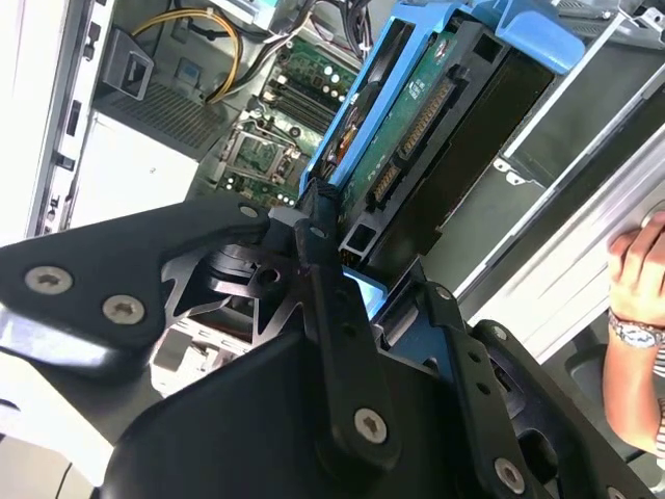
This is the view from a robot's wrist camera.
1. What is the direct line distance between the disk at (416, 115) and point (406, 70) (cm)?
2.8 centimetres
2. I'm trying to tell which is farther from the camera, the disk at (416, 115) or point (575, 444).
the disk at (416, 115)
3. How far off is point (57, 204) from whoever took this picture (cm)?
31.8 centimetres
4. Give me the range from the camera to point (501, 198). In cm, please.
38.4 centimetres
5. What is the direct line distance between point (262, 297) and point (575, 444) (cm)?
7.9 centimetres
6. Say whether point (211, 149) sits closer to the lens than point (406, 70) does.
no
